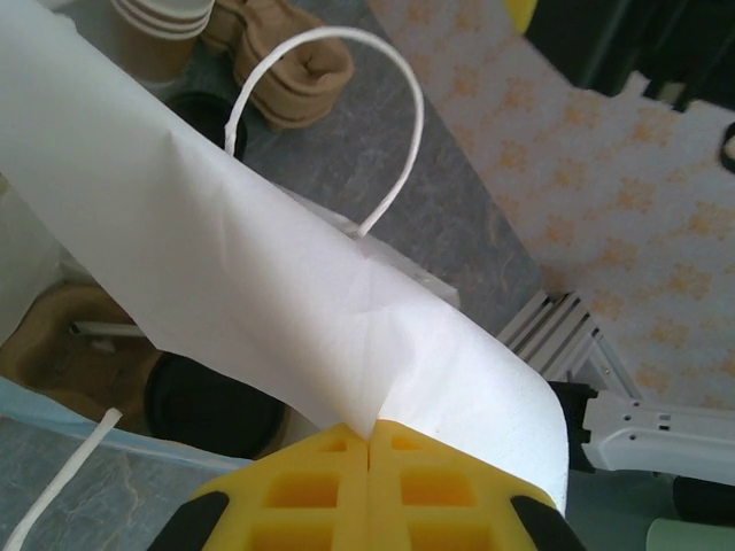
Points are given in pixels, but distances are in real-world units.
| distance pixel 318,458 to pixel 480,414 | 1.9 inches. |
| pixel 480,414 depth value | 4.2 inches. |
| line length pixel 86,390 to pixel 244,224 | 14.0 inches. |
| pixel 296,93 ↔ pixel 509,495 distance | 18.2 inches. |
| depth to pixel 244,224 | 3.6 inches. |
